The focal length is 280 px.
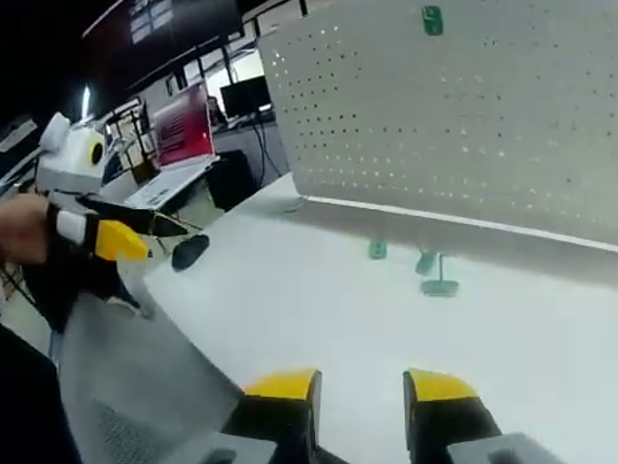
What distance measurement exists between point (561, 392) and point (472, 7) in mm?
442

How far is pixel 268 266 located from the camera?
1.528 ft

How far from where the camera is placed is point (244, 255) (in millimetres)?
514

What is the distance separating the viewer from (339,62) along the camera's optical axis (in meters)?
0.394

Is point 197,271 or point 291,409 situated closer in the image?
point 291,409

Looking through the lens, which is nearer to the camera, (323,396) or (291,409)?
(291,409)

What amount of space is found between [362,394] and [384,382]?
0.080ft

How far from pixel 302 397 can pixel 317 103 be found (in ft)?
1.582

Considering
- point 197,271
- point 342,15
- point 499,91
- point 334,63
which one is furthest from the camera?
point 197,271

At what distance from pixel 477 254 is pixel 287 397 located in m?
0.359

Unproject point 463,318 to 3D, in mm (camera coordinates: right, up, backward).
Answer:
(167, -97, -270)

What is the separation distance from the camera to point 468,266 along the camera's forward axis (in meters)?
0.331

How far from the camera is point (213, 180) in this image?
2766mm

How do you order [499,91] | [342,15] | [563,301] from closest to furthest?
[563,301] < [499,91] < [342,15]

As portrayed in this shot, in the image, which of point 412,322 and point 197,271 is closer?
point 412,322

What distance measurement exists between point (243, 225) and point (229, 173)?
2.300 metres

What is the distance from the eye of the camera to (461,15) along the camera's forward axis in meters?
0.239

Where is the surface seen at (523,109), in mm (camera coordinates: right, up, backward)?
(261, 160, -256)

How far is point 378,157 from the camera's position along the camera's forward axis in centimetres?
45.3

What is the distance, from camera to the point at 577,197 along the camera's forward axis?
254 mm

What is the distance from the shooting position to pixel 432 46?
0.291 metres

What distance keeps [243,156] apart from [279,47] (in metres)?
2.409

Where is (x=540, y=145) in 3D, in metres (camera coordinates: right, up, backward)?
(0.292, 0.117, -0.263)
